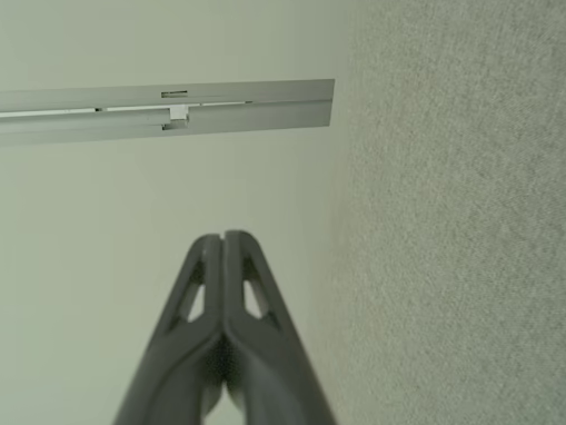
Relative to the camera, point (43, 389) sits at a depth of 0.99 metres.
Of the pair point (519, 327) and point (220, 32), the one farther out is point (220, 32).
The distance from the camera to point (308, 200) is 0.87 metres.
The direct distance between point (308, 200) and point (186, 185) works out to 0.19 metres.
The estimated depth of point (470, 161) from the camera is 0.23 metres.
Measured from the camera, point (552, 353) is 0.20 metres away.
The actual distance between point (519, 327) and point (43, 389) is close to 0.99 metres.
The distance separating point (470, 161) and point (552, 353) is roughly 0.08 metres.
